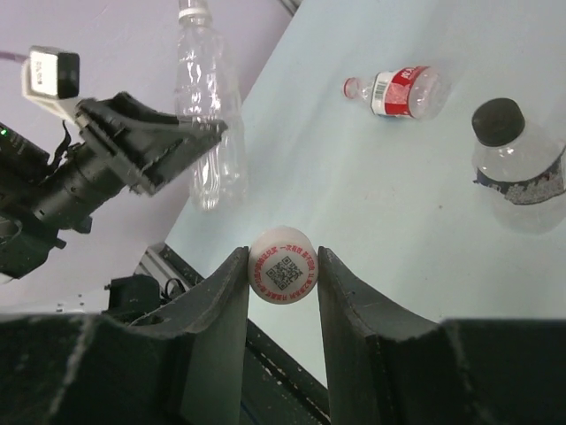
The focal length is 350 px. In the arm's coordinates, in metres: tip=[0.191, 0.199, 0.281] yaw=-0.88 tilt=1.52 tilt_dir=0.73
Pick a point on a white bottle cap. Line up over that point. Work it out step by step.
White bottle cap: pixel (284, 261)
Where the gripper would land: (474, 361)
Offset right in the picture ≈ 0.010 m, after correcting for the viewing angle (in raw pixels, the point is left of the landing spot)
Offset up in the picture ≈ -0.013 m, after correcting for the viewing angle (in raw pixels, the point is above the landing spot)
Picture right, in the arm's axes = (cos(yaw), sin(yaw)) = (cos(-0.88), sin(-0.88)) = (0.637, -0.771)
Picture up, in the arm's axes = (-sin(yaw), cos(yaw)) = (0.771, 0.637)
Move = offset right × picture right + offset up × picture up = 0.010 × (0.637, -0.771) + (-0.013) × (0.771, 0.637) = (-0.004, -0.016) m
Goal = tip + move = (0.191, 0.199) + (-0.004, -0.016) = (0.187, 0.183) m
Distance to move = √((-0.004)² + (-0.016)²) = 0.016 m
Already lined up (within 0.02 m)? 0.016 < 0.02, so yes
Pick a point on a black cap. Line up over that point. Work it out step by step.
Black cap: pixel (498, 121)
Where the gripper would land: (474, 361)
Offset right in the picture ≈ 0.097 m
Offset up in the picture ≈ 0.112 m
Picture right, in the arm's axes = (cos(yaw), sin(yaw)) = (cos(-0.88), sin(-0.88)) = (0.637, -0.771)
Picture up, in the arm's axes = (-sin(yaw), cos(yaw)) = (0.771, 0.637)
Move = offset right × picture right + offset up × picture up = 0.097 × (0.637, -0.771) + 0.112 × (0.771, 0.637) = (0.148, -0.003) m
Goal = tip + move = (0.191, 0.199) + (0.148, -0.003) = (0.339, 0.196) m
Distance to move = √(0.148² + (-0.003)²) = 0.148 m
Already lined up (within 0.02 m)? 0.148 ≥ 0.02, so no
